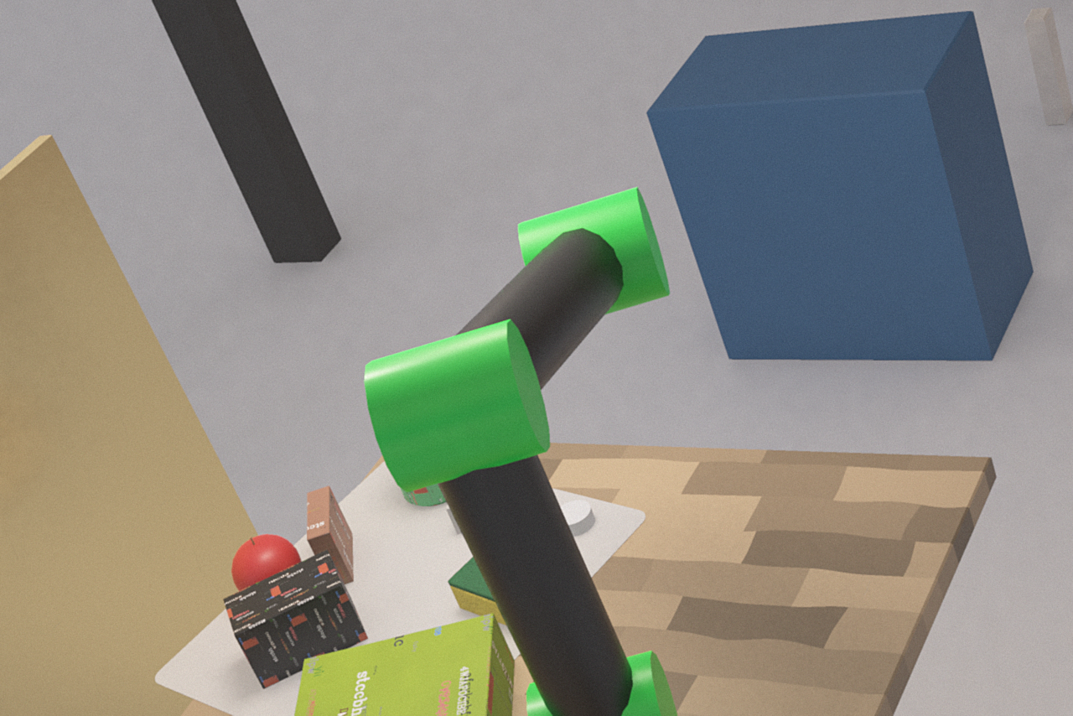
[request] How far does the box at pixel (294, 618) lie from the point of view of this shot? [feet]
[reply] Looks like 6.5 ft.
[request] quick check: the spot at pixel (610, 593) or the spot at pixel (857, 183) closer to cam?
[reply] The spot at pixel (610, 593), by the look of it.
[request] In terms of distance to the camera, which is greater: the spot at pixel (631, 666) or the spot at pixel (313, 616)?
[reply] The spot at pixel (313, 616), it's more distant.
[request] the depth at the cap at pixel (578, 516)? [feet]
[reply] 6.7 ft, roughly.
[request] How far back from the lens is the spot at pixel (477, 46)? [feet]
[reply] Estimated at 17.2 ft.
